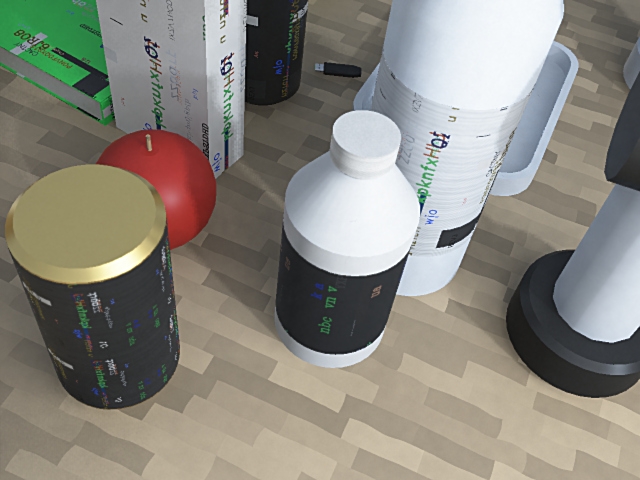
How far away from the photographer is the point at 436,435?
386 mm

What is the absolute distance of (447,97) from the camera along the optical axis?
0.32m

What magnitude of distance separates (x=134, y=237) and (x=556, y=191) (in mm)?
330

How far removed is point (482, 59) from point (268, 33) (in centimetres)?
21.6

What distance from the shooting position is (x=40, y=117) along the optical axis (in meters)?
0.51

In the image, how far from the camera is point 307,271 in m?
0.34

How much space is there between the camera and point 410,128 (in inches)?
13.60

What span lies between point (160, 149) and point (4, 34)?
0.702ft

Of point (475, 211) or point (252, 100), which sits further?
point (252, 100)

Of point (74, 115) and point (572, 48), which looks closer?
point (74, 115)

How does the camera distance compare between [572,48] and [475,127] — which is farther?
[572,48]

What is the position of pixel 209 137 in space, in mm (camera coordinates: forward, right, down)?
(452, -70, -65)

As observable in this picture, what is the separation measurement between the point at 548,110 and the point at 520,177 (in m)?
0.10

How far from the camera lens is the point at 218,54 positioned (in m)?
0.41

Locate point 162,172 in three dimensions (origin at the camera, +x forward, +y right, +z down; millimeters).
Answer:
(398, -88, -38)

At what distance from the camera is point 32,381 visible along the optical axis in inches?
15.07

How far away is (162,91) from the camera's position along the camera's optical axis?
44.9 cm
